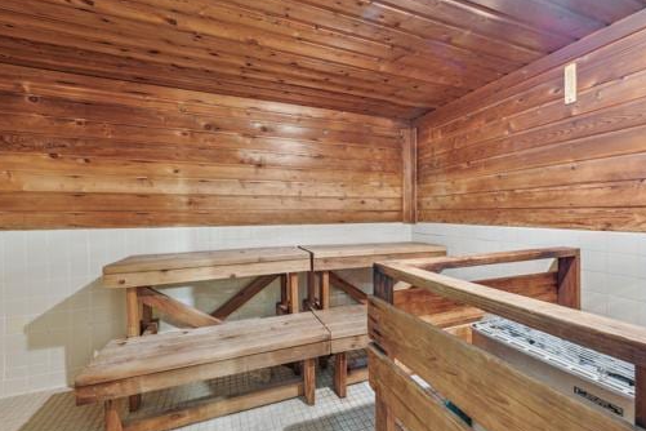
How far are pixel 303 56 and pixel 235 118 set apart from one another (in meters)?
0.89

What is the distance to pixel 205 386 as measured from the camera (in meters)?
2.08

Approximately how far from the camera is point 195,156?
230 cm

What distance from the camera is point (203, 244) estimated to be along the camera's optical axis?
236cm

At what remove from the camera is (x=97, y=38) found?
152cm

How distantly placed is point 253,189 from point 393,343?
1.78m

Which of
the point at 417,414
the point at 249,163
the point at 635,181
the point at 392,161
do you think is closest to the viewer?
the point at 417,414

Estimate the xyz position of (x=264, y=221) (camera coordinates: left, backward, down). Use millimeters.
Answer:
(525, -2554, 42)

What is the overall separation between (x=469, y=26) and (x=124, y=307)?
2.94 meters

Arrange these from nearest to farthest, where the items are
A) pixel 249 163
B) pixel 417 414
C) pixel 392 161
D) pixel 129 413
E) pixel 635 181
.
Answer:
1. pixel 417 414
2. pixel 635 181
3. pixel 129 413
4. pixel 249 163
5. pixel 392 161

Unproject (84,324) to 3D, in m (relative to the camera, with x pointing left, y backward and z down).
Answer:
(1.72, -2.07, 0.78)

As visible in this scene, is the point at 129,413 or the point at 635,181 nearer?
the point at 635,181

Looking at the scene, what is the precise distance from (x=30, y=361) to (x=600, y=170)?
149 inches

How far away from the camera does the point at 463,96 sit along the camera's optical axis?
2.44 metres

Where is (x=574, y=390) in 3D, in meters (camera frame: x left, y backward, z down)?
(-0.83, -1.01, 0.58)

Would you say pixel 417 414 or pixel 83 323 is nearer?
pixel 417 414

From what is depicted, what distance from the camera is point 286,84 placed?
2.15m

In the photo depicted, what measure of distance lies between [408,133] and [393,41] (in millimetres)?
1449

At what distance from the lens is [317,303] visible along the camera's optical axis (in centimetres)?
244

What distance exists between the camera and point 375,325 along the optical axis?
1.23 metres

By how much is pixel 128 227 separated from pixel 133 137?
690 mm

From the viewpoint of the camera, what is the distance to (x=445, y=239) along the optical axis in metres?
2.69

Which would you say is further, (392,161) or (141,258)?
(392,161)
